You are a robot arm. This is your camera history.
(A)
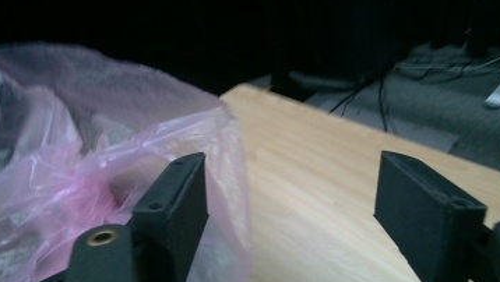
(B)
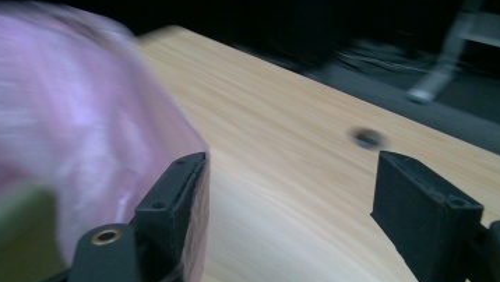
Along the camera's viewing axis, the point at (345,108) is 0.5 meters out.
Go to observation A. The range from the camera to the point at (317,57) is 1.7 meters.
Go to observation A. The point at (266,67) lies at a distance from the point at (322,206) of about 1.5 meters.
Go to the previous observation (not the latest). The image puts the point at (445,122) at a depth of 1.4 meters.
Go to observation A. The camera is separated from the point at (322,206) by 0.4 meters.
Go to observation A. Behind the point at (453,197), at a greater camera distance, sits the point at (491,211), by 0.3 meters.
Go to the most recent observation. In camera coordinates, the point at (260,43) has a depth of 1.8 meters.
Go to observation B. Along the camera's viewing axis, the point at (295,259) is 0.3 meters out.
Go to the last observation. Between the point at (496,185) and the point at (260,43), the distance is 1.6 meters.
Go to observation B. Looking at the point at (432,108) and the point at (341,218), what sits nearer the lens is the point at (341,218).
